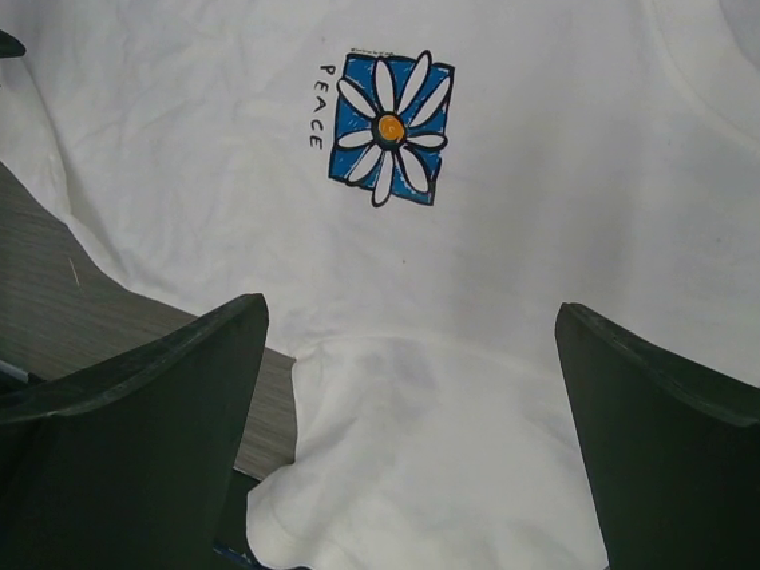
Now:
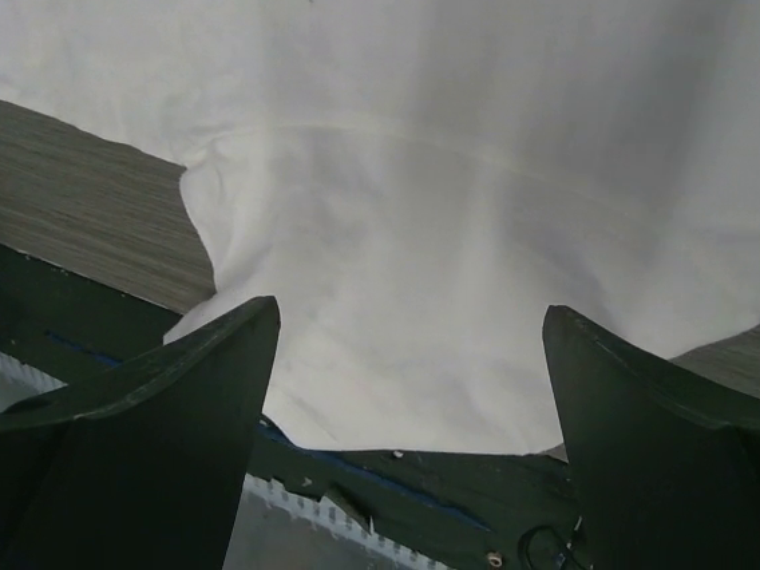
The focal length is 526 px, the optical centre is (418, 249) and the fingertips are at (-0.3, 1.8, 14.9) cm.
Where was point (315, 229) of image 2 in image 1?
[389, 408]
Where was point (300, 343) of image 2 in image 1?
[362, 504]
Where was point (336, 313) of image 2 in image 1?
[395, 477]
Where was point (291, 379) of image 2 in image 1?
[350, 537]
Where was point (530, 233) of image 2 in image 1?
[542, 417]
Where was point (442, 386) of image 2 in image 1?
[473, 545]
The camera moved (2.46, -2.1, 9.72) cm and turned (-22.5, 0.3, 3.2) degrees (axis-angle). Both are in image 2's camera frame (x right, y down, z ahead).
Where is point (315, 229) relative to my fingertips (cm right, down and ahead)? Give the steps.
Same point in image 1: (389, 408)
Lens distortion: small
Without the rotation = (389, 408) rotated by (22.5, -0.3, -3.2) degrees = (390, 198)
Parallax in x = 390 - 315 = 75 px
Pixels from centre = 390 - 418 = -28 px
Depth = (focal length * move right - pixels from centre * move ahead) / parallax = (526 * 2.46 - (-28) * 9.72) / 75 = (1293.96 - (-272.16)) / 75 = 1566.12 / 75 = 20.9 cm
Right of the camera = (x - centre x) * depth / focal length = (315 - 418) * 20.9 / 526 = -4.1 cm
Down from the camera = (y - centre y) * depth / focal length = (229 - 249) * 20.9 / 526 = -0.8 cm
From the fingertips = (right, down, depth) - fingertips = (-4.1, -0.8, 20.9) - (-0.3, 1.8, 14.9) = (-3.8, -2.6, 6.0) cm
Between the fingers? no
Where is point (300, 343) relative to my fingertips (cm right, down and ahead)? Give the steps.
Same point in image 1: (362, 504)
Lens distortion: small
Without the rotation = (362, 504) rotated by (22.5, -0.3, -3.2) degrees = (372, 283)
Parallax in x = 372 - 300 = 72 px
Pixels from centre = 372 - 418 = -46 px
Depth = (focal length * move right - pixels from centre * move ahead) / parallax = (526 * 2.46 - (-46) * 9.72) / 72 = (1293.96 - (-447.12)) / 72 = 1741.08 / 72 = 24.2 cm
Right of the camera = (x - centre x) * depth / focal length = (300 - 418) * 24.2 / 526 = -5.4 cm
Down from the camera = (y - centre y) * depth / focal length = (343 - 249) * 24.2 / 526 = 4.3 cm
From the fingertips = (right, down, depth) - fingertips = (-5.4, 4.3, 24.2) - (-0.3, 1.8, 14.9) = (-5.1, 2.5, 9.3) cm
Between the fingers? no
